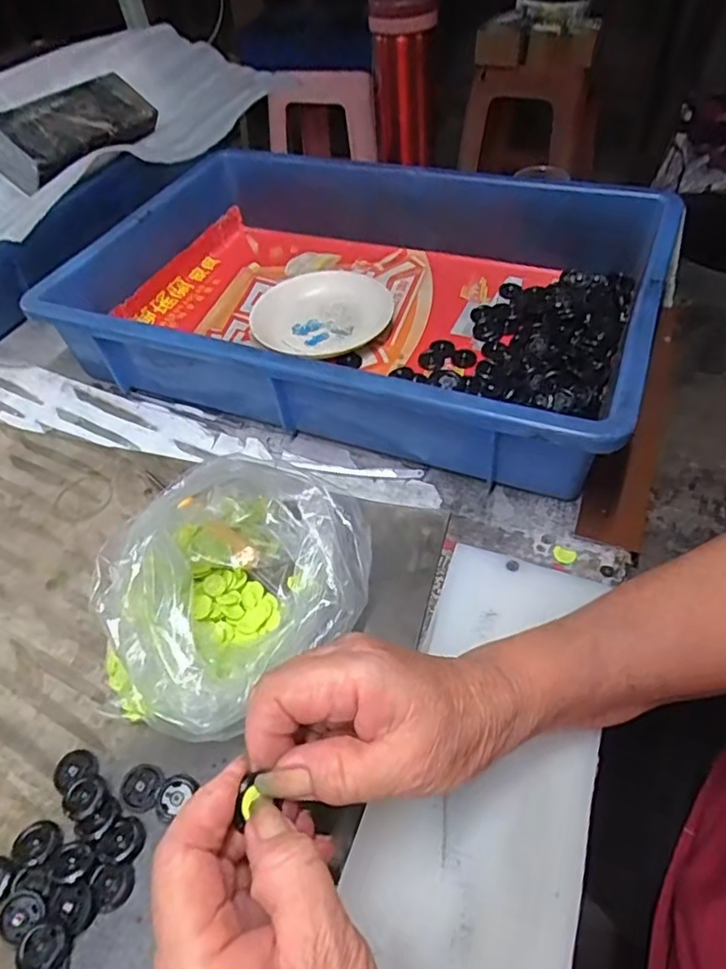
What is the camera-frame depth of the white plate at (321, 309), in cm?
51.5
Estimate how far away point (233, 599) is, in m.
0.27
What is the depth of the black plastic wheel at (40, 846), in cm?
27.7
